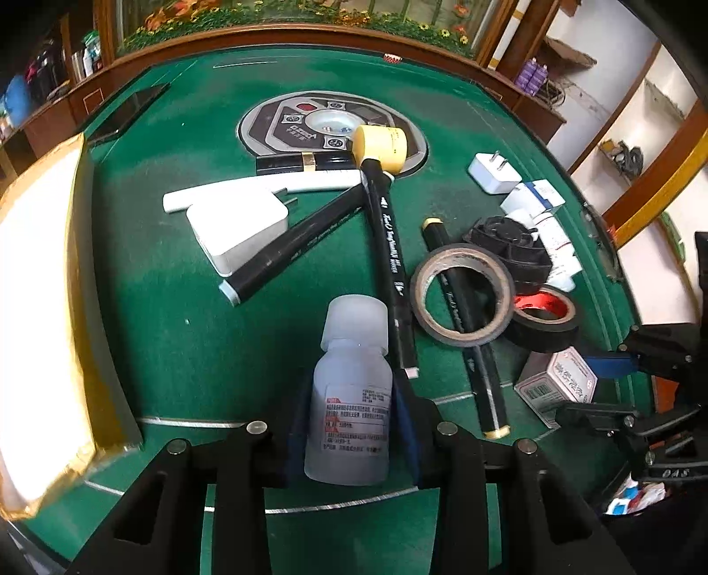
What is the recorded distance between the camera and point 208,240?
124 mm

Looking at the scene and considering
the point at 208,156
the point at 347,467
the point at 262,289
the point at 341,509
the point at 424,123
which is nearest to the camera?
the point at 347,467

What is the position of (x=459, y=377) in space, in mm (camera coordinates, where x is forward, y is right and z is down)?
(146, 64, 42)

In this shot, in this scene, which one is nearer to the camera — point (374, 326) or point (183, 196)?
point (374, 326)

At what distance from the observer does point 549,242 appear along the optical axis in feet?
0.58

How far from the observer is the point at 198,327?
130 mm

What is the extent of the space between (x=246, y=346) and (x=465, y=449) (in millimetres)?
111

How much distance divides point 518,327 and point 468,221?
0.11 metres

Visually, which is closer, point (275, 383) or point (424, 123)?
point (275, 383)

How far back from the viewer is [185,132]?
0.20m

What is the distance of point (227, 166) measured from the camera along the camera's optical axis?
7.16 inches

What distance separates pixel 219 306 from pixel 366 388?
0.09 meters

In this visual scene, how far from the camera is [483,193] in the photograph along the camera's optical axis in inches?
9.00

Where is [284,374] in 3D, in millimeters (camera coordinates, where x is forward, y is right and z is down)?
(130, -33, 35)

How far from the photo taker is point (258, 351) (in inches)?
5.18

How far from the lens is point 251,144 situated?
197 mm

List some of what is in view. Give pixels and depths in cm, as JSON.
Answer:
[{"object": "frosted plastic bottle", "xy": [352, 394], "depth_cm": 9.5}, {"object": "green felt game table", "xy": [186, 283], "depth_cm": 13.8}]

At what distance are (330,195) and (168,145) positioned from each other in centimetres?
17.8
